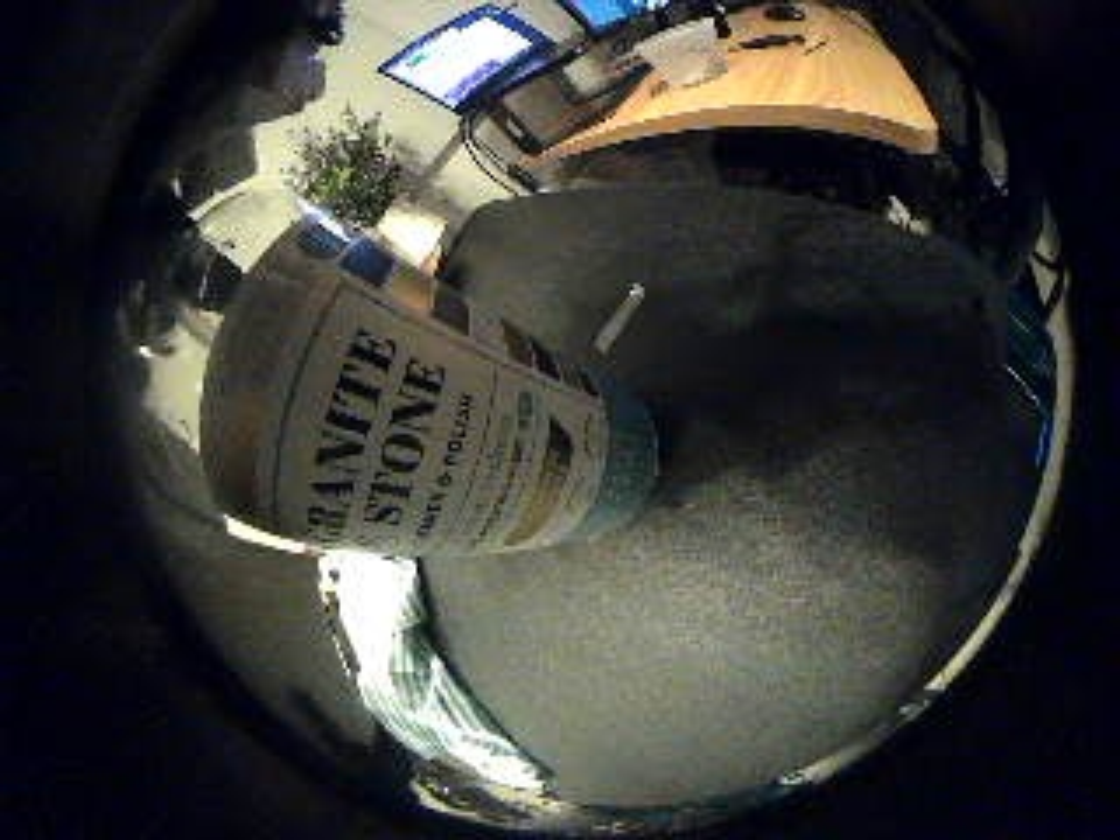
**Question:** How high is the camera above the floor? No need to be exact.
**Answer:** It's 4 inches up.

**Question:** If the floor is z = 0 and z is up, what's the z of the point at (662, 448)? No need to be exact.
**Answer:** It's 0 inches up.

